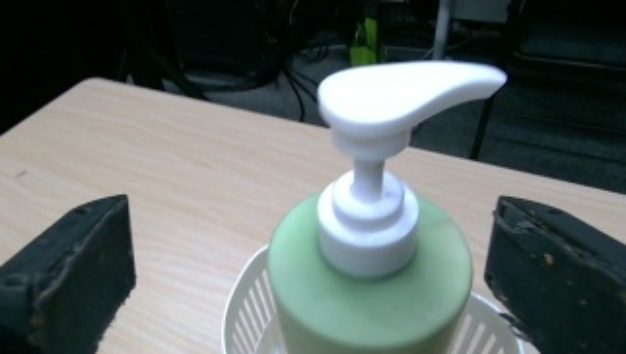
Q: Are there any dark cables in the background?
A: Yes, some dark cables can be seen in the background.
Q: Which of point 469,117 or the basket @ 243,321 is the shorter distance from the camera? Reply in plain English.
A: Between the basket @ 243,321 and point 469,117, the nearer to the camera turns out to be the basket @ 243,321.
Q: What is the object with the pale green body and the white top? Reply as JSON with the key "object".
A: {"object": "pump bottle"}
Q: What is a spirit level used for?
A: A spirit level is used to check whether a surface is level or upright.
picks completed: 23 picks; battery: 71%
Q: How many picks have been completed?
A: 23 picks
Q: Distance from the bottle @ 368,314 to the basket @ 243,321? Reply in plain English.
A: The distance separating the basket @ 243,321 and the bottle @ 368,314 is roughly 14.9 centimetres.
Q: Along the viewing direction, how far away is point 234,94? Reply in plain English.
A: The camera sees point 234,94 at a depth of 181.0 centimetres.
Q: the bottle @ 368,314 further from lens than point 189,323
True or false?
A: False
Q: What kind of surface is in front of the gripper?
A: A light wood-look tabletop
